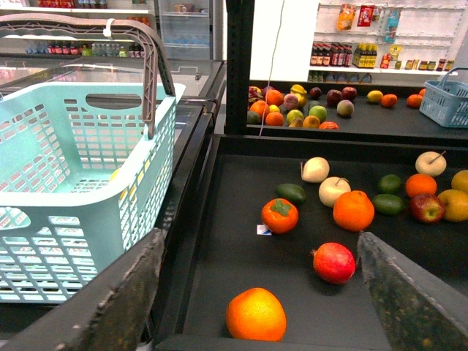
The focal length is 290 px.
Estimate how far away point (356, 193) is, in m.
0.71
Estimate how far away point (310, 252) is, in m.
0.65
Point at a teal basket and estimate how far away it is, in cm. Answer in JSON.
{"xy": [72, 183], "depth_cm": 57.0}
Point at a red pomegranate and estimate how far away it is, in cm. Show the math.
Location: (334, 263)
Edge pixels: (319, 276), (347, 247)
Apparent size = sqrt((347 - 319)**2 + (276 - 247)**2) = 40 px
Real size ~ 7.8 cm
Distance = focal length * real size / apparent size = 290 * 7.8 / 40 = 56.5 cm
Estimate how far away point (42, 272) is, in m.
0.29
